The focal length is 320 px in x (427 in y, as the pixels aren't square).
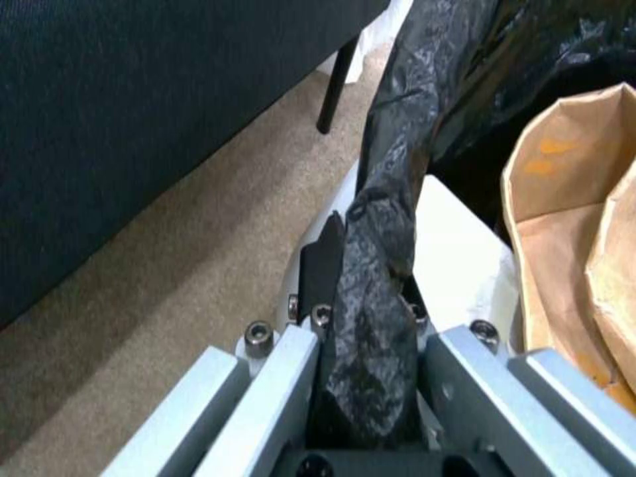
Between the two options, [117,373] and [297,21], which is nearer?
[297,21]

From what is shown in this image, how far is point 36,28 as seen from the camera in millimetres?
134

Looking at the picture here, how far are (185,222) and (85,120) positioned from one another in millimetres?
290

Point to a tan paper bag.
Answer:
(569, 231)

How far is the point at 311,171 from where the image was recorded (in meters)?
0.545

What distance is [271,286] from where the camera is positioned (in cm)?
45.4

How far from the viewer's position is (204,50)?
21.3cm

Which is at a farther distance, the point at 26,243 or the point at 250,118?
the point at 250,118

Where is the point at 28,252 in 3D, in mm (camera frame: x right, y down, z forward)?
(-169, 8, 189)

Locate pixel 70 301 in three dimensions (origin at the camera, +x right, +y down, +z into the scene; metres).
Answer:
(-0.290, 0.060, 0.380)

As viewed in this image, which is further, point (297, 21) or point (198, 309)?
point (198, 309)

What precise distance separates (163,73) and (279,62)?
0.122 metres

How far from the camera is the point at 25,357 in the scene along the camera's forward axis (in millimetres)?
349

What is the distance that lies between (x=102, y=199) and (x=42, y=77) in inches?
3.08

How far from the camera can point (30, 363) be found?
348 millimetres

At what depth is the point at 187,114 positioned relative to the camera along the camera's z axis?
23.4 centimetres

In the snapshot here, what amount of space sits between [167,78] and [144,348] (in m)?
0.276

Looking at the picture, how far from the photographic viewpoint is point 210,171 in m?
0.494
